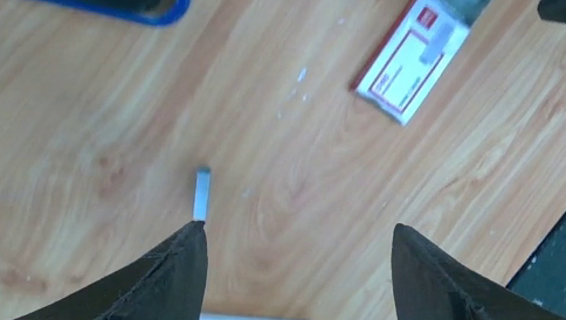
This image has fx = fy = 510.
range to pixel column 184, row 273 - 11.7 cm
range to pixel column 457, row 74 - 31.1 cm
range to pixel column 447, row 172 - 32.8 cm
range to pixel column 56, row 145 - 29.1 cm
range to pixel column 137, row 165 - 30.0 cm
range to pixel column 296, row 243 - 32.7 cm
